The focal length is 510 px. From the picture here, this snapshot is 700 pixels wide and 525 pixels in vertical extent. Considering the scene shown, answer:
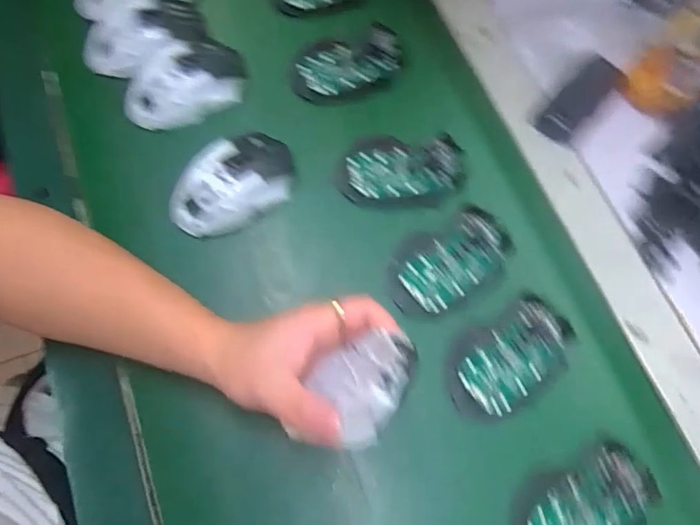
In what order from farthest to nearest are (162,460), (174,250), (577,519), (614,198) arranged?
(174,250) > (614,198) > (162,460) > (577,519)

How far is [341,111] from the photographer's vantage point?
0.514 meters

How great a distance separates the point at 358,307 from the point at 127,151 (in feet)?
0.949

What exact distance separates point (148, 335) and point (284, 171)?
184 millimetres

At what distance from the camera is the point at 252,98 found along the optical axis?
50.5cm

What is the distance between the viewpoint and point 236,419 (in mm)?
447

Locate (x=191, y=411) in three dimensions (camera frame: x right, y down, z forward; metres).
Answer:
(-0.134, 0.127, 0.438)

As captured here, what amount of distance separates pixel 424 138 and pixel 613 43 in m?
0.216

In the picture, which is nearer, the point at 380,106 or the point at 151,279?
the point at 151,279

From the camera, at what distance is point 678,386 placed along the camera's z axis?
0.427 metres

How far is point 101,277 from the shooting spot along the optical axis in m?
0.382

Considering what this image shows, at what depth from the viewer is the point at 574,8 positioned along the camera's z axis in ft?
1.751

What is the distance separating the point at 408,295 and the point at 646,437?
22.0 cm

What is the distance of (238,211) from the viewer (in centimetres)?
44.5

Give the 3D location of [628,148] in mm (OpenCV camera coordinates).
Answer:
(271, -111, 501)

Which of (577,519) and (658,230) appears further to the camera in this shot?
(658,230)

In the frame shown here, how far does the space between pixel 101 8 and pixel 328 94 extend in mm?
243

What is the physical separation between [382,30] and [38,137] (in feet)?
1.149

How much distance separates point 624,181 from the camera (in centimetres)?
49.1

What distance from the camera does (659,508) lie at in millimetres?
394

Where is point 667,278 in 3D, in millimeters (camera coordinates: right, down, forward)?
(289, 14, 468)

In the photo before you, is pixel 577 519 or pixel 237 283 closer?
pixel 577 519

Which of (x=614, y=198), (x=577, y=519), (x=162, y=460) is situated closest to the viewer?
(x=577, y=519)
